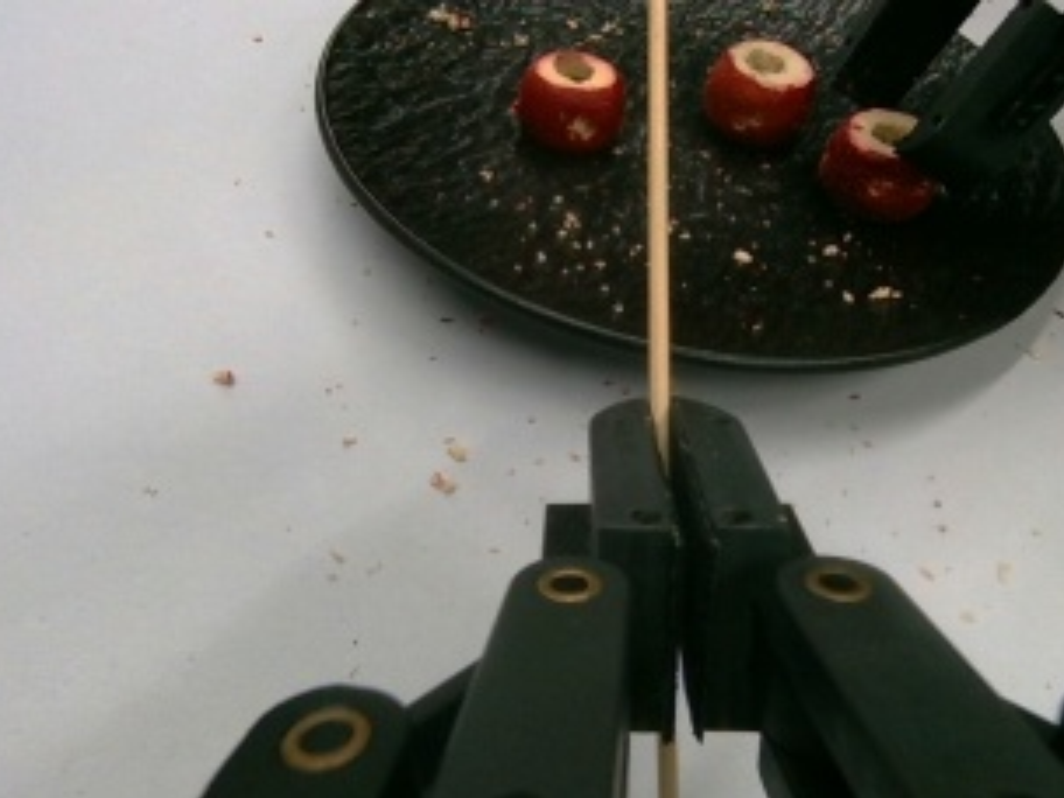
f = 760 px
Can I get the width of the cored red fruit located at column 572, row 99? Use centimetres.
2.7 centimeters
